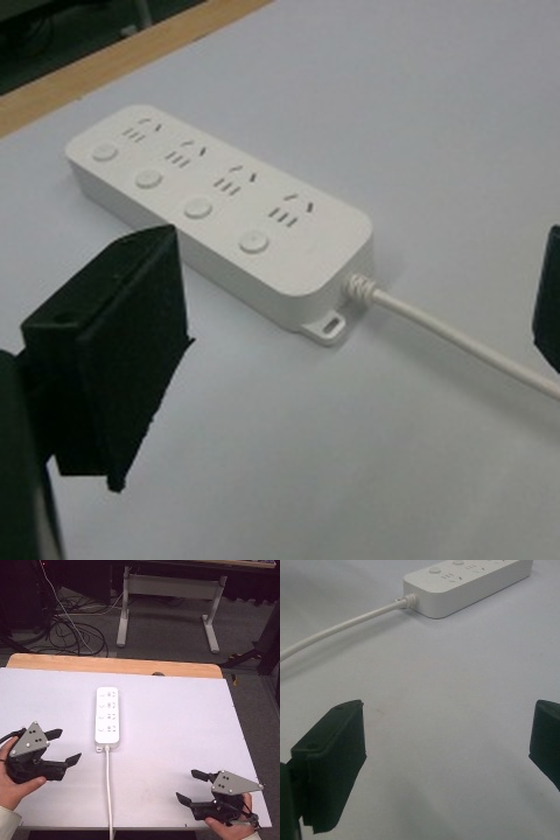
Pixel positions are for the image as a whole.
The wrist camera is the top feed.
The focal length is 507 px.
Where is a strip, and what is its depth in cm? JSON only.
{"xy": [222, 216], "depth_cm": 27.2}
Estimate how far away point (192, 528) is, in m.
0.203
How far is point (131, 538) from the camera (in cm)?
20.1
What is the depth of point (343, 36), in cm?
45.8
